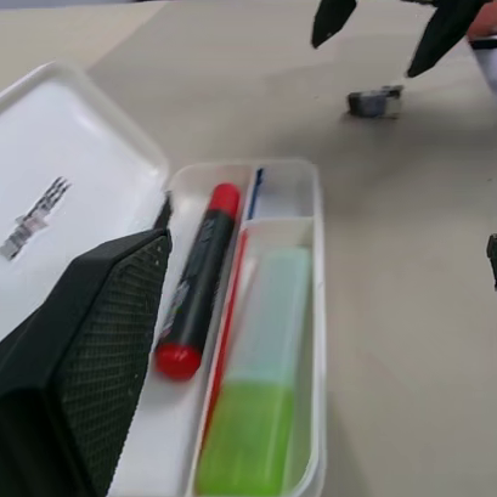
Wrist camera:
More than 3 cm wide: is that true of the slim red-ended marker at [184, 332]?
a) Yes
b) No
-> b)
